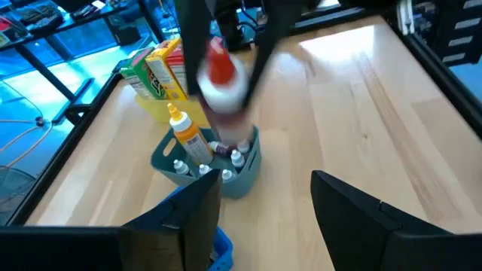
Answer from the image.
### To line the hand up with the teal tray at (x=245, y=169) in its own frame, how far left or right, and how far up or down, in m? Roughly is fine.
0.01 meters to the left, 0.09 meters down

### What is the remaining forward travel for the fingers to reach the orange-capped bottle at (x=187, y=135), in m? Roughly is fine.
about 0.23 meters

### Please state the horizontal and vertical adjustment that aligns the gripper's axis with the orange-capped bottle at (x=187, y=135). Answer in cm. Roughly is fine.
9 centimeters to the left, 6 centimeters down

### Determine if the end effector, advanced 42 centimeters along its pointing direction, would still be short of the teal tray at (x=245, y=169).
nope

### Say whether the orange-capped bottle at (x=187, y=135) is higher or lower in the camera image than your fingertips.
higher

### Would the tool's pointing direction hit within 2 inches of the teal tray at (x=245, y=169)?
nope

